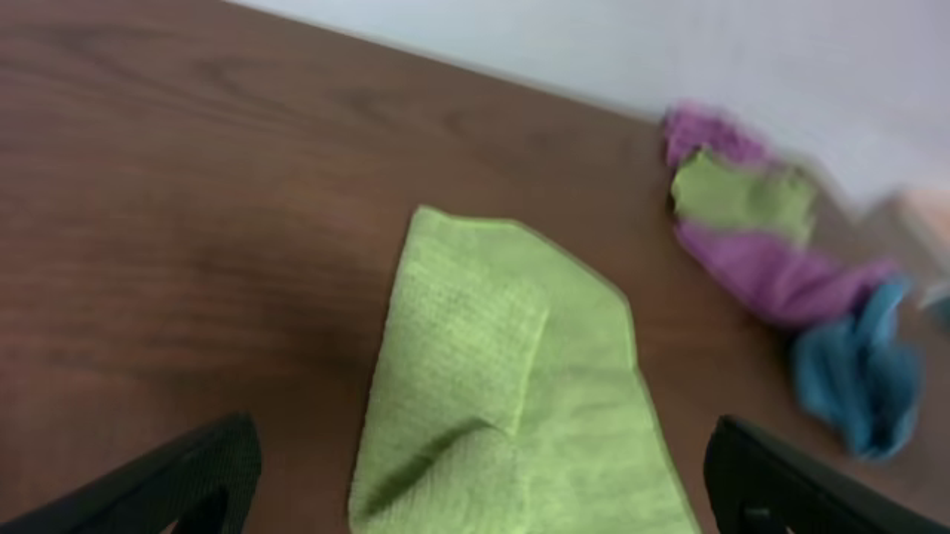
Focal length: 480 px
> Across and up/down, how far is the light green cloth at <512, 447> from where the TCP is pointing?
Right 0.8 inches, then down 5.8 inches
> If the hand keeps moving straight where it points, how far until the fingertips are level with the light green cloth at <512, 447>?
5.4 inches
